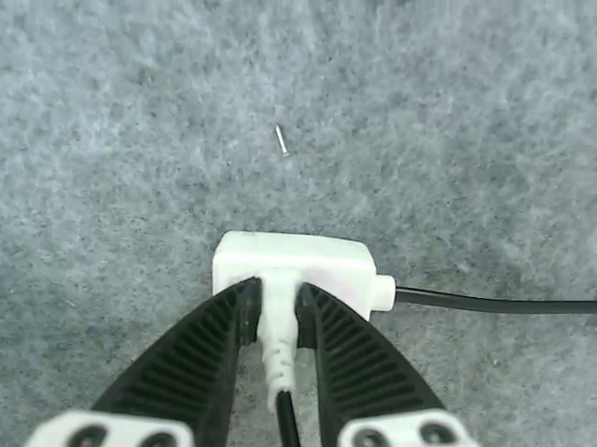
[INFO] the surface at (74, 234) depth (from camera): 14.1 centimeters
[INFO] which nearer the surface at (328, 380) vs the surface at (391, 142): The surface at (328, 380)
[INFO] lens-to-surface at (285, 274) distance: 12.8 centimeters
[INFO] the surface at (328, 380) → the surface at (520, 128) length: 9.9 centimeters
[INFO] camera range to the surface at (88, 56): 12.2 centimeters
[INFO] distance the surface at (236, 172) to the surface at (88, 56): 5.3 centimeters
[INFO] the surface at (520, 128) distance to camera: 13.4 centimeters
